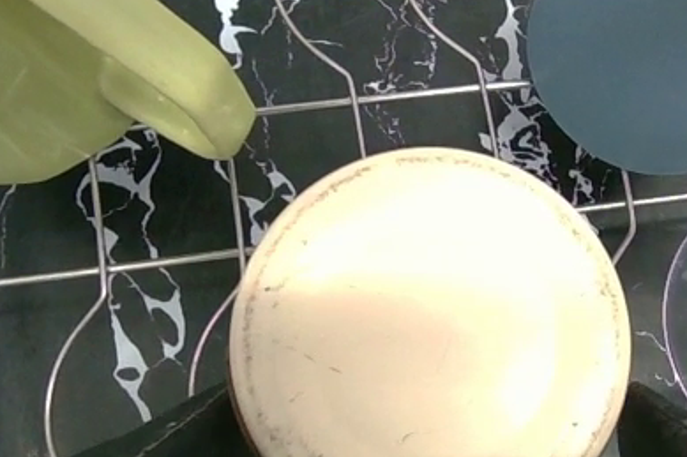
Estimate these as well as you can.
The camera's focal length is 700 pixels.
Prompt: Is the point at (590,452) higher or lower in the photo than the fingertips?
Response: lower

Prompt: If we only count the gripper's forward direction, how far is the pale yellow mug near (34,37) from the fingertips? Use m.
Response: approximately 0.051 meters

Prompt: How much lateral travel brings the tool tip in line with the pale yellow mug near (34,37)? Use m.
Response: left: 0.083 meters

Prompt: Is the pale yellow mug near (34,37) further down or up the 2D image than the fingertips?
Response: up

